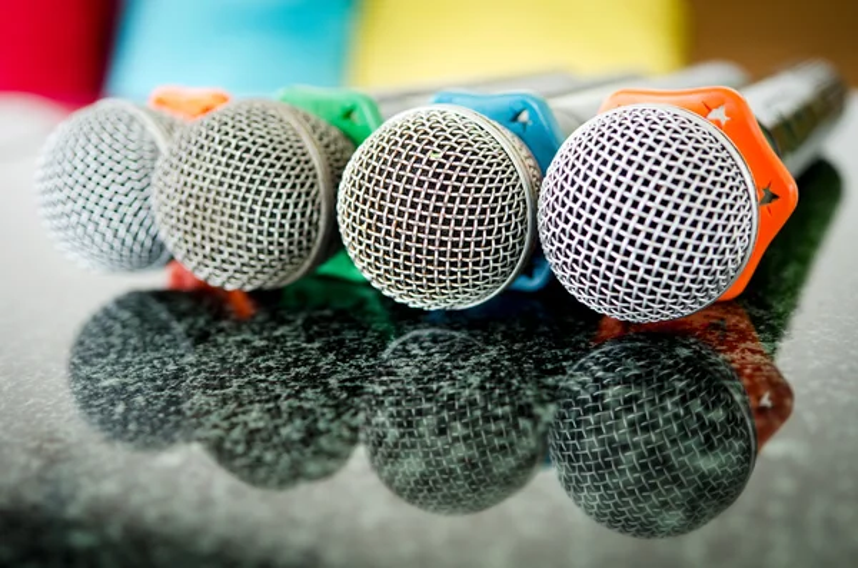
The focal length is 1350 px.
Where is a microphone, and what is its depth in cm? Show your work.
Position in the image: (260, 186)
Edges: (178, 258), (566, 77)
Apparent size = √((566 - 178)² + (258 - 77)²) = 428 px
True size ≈ 11.8 cm
Distance from the camera = focal length · true size / apparent size = 1350 · 11.8 / 428 = 37.2 cm
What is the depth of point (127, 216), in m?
0.39
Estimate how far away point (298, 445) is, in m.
0.32
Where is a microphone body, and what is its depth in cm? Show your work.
Position in the image: (461, 193)
Edges: (355, 262), (724, 65)
Apparent size = √((724 - 355)² + (262 - 65)²) = 418 px
True size ≈ 10.9 cm
Distance from the camera = focal length · true size / apparent size = 1350 · 10.9 / 418 = 35.2 cm
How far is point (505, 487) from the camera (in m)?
0.30
